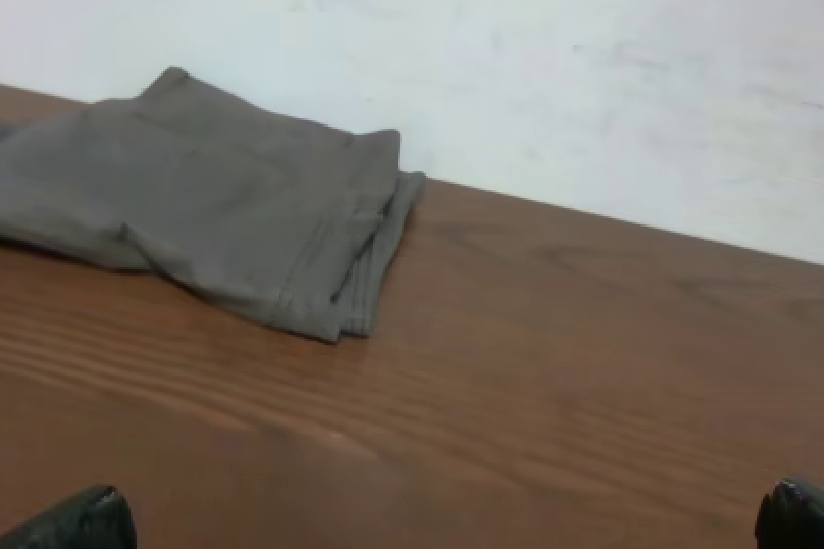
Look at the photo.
[request] how much do we shift the wrist sideways to center the fingers on the grey cloth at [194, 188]
Use inches.
[reply] 6.5 inches to the left
[request] With 25 inches more along my pointing direction, would I still be short of the grey cloth? Reply YES or NO.
[reply] NO
